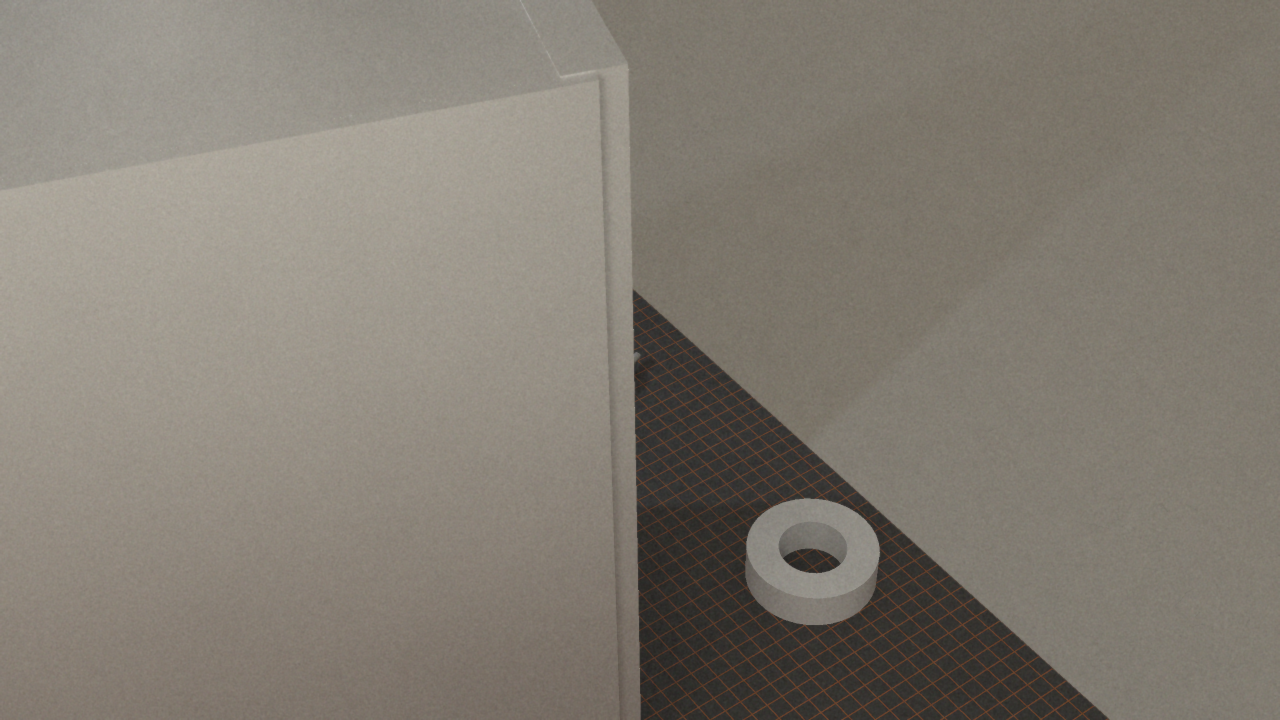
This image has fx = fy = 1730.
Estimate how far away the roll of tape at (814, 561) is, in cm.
79.2
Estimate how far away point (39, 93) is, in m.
0.379
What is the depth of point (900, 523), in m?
2.116
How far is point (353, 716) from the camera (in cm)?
49.6
